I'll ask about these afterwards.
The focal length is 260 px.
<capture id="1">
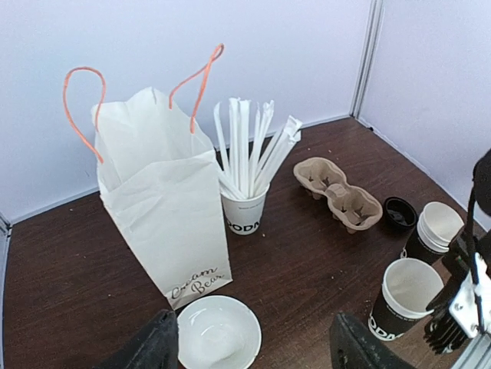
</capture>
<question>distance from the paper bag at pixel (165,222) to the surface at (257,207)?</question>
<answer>201 millimeters</answer>
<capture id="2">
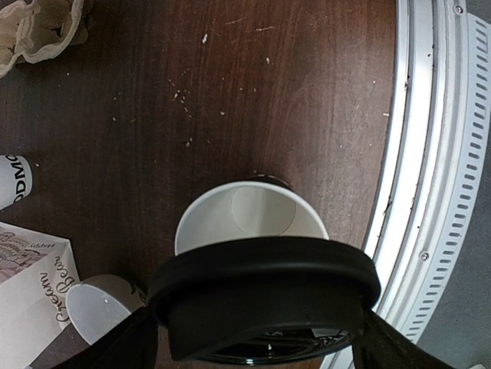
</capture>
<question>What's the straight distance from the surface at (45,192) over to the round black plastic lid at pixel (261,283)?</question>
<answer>354 millimeters</answer>
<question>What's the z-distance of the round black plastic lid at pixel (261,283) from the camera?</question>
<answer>61 millimeters</answer>
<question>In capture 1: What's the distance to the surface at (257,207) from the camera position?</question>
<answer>432 millimeters</answer>
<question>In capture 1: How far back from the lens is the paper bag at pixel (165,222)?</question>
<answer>257 millimeters</answer>
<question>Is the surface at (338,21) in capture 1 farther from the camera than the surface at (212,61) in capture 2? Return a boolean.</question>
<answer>True</answer>
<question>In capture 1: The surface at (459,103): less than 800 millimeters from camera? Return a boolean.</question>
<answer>True</answer>
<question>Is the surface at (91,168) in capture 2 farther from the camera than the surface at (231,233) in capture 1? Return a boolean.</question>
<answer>False</answer>
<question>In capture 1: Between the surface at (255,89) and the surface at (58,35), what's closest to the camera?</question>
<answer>The surface at (58,35)</answer>
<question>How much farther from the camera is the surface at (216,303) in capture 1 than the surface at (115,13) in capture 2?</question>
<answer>125 millimeters</answer>
